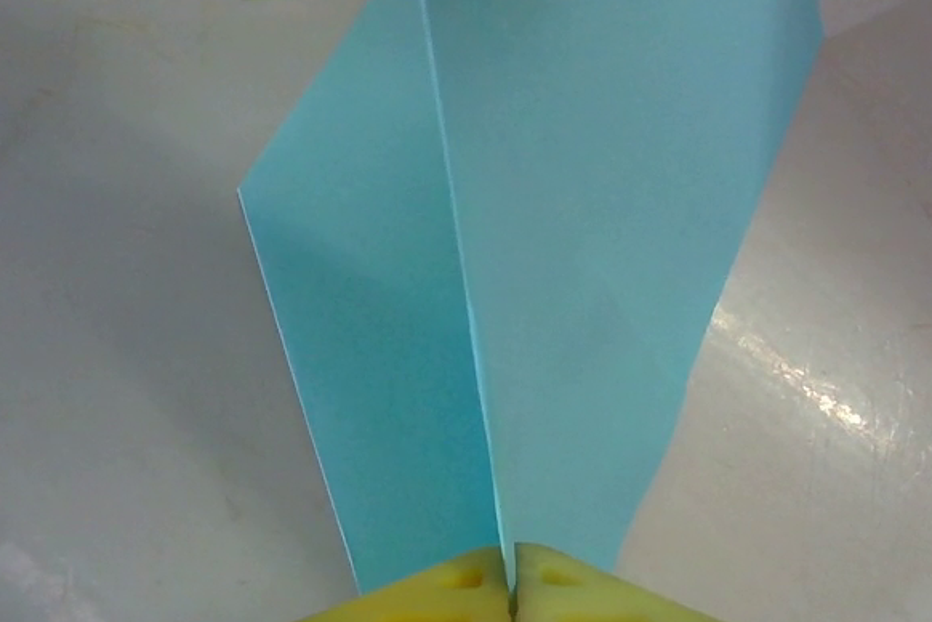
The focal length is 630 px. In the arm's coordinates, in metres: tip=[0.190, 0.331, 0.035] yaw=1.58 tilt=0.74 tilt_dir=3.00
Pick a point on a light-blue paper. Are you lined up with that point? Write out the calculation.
Light-blue paper: pixel (498, 249)
Spot straight below the gripper: (496, 568)
Gap right in the picture ≈ 0.000 m
Gap up in the picture ≈ 0.062 m
Picture right, in the arm's axes = (cos(yaw), sin(yaw)) = (cos(1.58), sin(1.58)) = (-0.009, 1.000)
Picture up, in the arm's axes = (-sin(yaw), cos(yaw)) = (-1.000, -0.009)
Move = gap right · picture right + gap up · picture up = 0.000 · (-0.009, 1.000) + 0.062 · (-1.000, -0.009) = (-0.062, -0.001) m
New position = tip + move = (0.190, 0.331) + (-0.062, -0.001) = (0.128, 0.330) m
Length of the move = √((-0.062)² + (-0.001)²) = 0.062 m
Lined up (within 0.02 m)? 0.062 ≥ 0.02, so no
